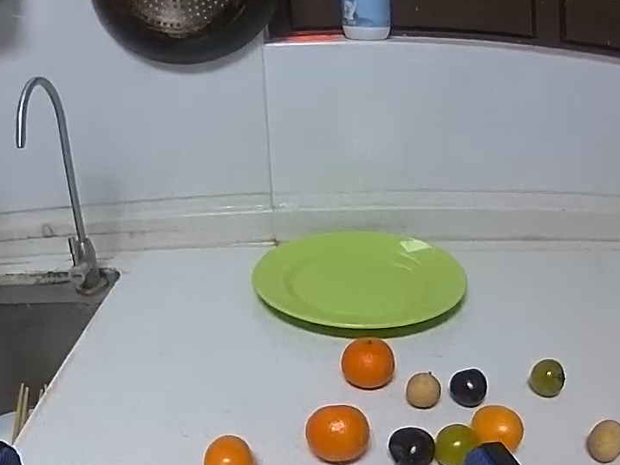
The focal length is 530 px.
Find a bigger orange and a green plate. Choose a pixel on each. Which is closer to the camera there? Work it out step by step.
Bigger orange: at (336, 432), depth ~ 30.9 cm
Green plate: at (358, 279), depth ~ 54.7 cm
Compare the depths: 30.9 < 54.7
Answer: bigger orange
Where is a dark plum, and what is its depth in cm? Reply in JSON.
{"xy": [412, 450], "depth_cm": 30.1}
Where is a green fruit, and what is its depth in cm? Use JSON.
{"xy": [454, 446], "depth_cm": 30.1}
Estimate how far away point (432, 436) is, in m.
0.338
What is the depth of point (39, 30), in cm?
57.0
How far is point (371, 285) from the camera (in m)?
0.532
